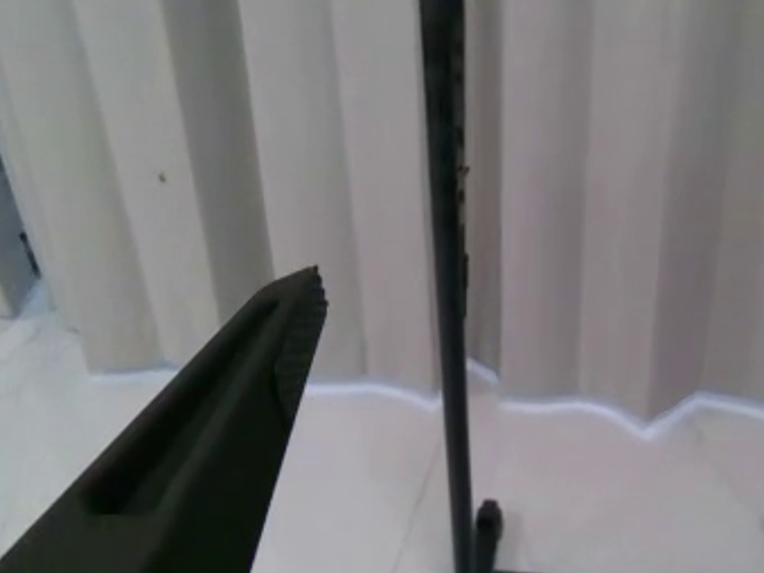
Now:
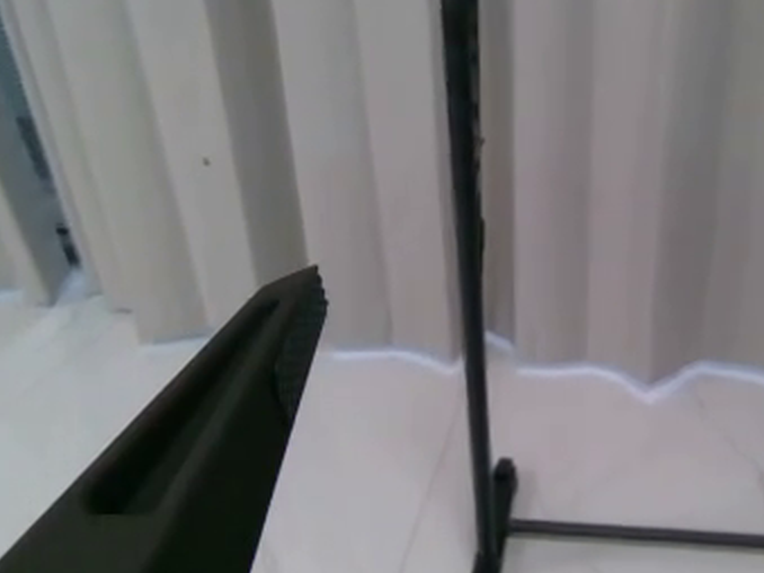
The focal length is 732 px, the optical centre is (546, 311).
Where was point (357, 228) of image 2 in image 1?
[337, 247]
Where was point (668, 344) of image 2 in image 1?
[666, 376]
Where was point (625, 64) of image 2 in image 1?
[627, 79]
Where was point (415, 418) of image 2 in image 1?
[395, 452]
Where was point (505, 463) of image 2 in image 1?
[490, 506]
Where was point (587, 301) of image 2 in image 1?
[581, 328]
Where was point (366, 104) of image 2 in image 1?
[347, 116]
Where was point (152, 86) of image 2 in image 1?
[117, 92]
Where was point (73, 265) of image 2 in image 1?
[35, 274]
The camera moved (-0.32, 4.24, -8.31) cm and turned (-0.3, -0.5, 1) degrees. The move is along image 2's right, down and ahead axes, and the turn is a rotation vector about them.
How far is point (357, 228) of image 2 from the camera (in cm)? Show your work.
Match in image 1: (337, 247)
Lens distortion: small
Without the rotation = (337, 247) rotated by (0.3, 0.5, -1) degrees = (343, 247)
Shift in y = 247 - 228 = 19 px
Pixels from centre = 247 - 311 = -64 px
Depth = (focal length * move down - pixels from centre * move ahead) / shift = (732 * 4.24 - (-64) * (-8.31)) / 19 = (3103.68 - 531.84) / 19 = 2571.84 / 19 = 135.4 cm
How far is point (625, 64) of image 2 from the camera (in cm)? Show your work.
Match in image 1: (627, 79)
Lens distortion: small
Without the rotation = (627, 79) rotated by (0.3, 0.5, -1) degrees = (630, 73)
Shift in y = 73 - 64 = 9 px, too small to triangulate
Depth by eye ~ 115.1 cm
